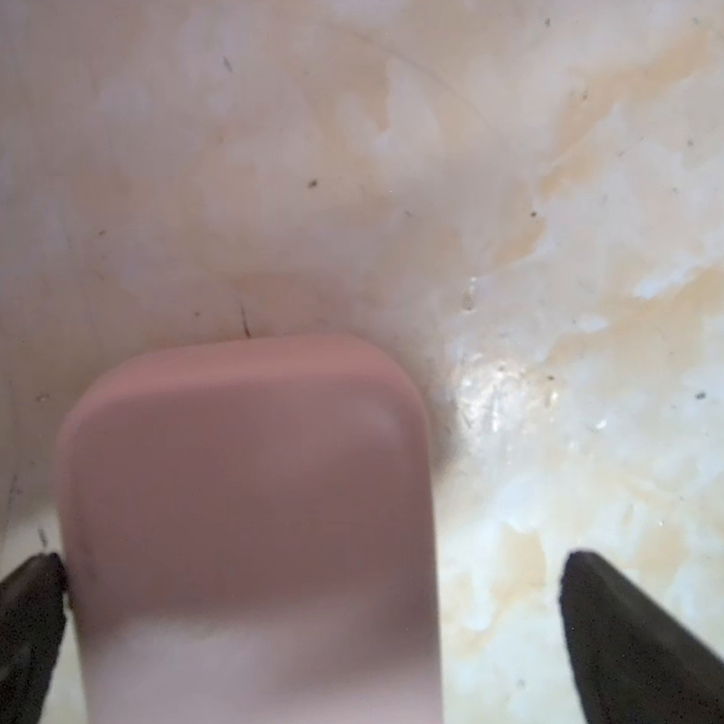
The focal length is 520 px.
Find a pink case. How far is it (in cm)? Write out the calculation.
Position in the image: (247, 519)
Edges: (66, 560), (433, 541)
Size in pixels = √((433 − 66)² + (560 − 541)²) = 367 px
Physical size ≈ 6.7 cm
Distance = focal length × physical size ÷ size in pixels = 520 × 6.7 ÷ 367 = 9.5 cm
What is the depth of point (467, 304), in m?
0.121
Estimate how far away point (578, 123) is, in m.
0.117
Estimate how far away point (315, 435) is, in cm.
9.4
